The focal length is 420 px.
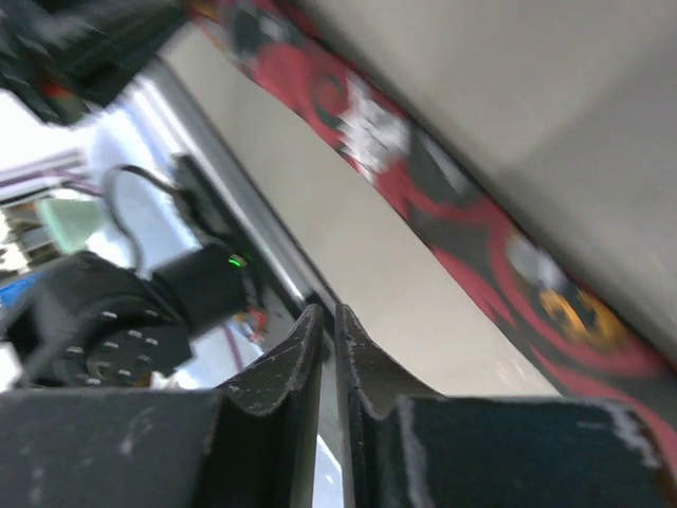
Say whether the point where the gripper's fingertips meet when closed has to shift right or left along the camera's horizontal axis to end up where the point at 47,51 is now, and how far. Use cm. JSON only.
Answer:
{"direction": "left", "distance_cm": 9.8}

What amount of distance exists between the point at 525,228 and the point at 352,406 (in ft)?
0.37

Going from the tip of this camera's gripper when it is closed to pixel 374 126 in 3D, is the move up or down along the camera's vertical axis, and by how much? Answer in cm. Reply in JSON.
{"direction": "up", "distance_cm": 7.2}

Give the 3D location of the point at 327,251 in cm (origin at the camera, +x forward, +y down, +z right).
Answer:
(25.0, -0.4, -0.7)

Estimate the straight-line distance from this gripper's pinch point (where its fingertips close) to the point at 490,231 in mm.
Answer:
66

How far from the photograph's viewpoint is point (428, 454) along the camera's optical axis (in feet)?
0.10

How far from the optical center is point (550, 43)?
0.394ft

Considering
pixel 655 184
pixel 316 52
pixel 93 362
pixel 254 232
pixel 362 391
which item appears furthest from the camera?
pixel 254 232

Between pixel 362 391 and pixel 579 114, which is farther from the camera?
pixel 579 114

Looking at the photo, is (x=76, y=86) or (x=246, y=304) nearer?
(x=76, y=86)

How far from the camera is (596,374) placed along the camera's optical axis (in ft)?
0.47

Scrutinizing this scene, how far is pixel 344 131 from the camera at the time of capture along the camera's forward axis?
17.4cm

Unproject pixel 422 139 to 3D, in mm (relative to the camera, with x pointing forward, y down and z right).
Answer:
(157, -45, 32)

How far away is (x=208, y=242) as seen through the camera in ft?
1.07

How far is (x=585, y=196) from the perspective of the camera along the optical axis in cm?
13.1

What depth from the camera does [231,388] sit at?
2.95 inches

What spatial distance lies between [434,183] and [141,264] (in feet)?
1.66

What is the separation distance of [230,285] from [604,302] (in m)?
0.24

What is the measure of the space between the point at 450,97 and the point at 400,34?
0.03m

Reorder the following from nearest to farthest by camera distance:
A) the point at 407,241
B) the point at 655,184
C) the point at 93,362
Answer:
the point at 655,184 < the point at 407,241 < the point at 93,362

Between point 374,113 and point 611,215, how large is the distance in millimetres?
90

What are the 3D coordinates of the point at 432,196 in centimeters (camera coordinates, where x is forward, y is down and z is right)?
(16.1, -2.4, 3.6)

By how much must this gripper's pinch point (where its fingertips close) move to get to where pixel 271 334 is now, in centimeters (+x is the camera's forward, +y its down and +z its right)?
(19.0, 4.3, -5.1)

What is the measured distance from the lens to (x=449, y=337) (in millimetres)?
207

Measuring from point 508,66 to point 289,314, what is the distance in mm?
218

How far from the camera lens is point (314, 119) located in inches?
7.00
